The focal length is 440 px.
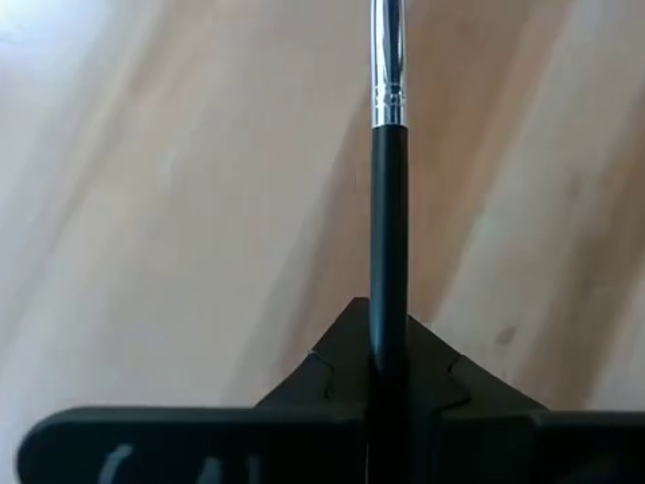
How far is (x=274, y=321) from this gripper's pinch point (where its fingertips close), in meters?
0.030

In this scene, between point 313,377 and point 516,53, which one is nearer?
point 313,377

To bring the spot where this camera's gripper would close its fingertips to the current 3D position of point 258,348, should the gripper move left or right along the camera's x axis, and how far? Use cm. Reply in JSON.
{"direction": "left", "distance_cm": 3.1}

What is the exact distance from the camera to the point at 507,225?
0.381ft

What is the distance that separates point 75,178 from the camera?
0.439ft

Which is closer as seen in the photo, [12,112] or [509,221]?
[509,221]

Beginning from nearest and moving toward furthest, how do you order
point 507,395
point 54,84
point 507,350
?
point 507,395 → point 507,350 → point 54,84

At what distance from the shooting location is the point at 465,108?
12.2cm

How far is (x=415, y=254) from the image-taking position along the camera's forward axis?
0.118 meters

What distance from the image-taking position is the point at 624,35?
0.119m

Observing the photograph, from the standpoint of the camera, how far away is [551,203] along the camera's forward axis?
0.115 m

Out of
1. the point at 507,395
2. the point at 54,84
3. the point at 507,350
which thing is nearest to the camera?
the point at 507,395

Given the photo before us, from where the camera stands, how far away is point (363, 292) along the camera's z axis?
0.119 meters

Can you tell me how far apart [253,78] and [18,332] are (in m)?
0.102

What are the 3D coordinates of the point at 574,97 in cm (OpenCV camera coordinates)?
(7.0, -4.0, 11.8)

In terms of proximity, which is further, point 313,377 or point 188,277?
point 188,277

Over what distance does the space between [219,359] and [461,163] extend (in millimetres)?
86

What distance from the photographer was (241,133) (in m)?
0.129

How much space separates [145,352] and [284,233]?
0.052m

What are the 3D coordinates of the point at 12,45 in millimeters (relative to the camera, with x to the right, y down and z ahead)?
(-100, -63, 143)

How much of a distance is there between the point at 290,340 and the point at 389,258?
0.052 meters

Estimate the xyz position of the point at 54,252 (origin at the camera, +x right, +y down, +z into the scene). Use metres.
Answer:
(-0.080, 0.003, 0.132)

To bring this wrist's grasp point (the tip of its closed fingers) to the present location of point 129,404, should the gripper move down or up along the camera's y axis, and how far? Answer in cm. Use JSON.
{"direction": "down", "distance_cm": 2.5}

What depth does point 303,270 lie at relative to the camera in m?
0.121

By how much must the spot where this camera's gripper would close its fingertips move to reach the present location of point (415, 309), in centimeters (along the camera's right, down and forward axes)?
(1.1, -0.2, 0.7)

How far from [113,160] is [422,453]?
11.8cm
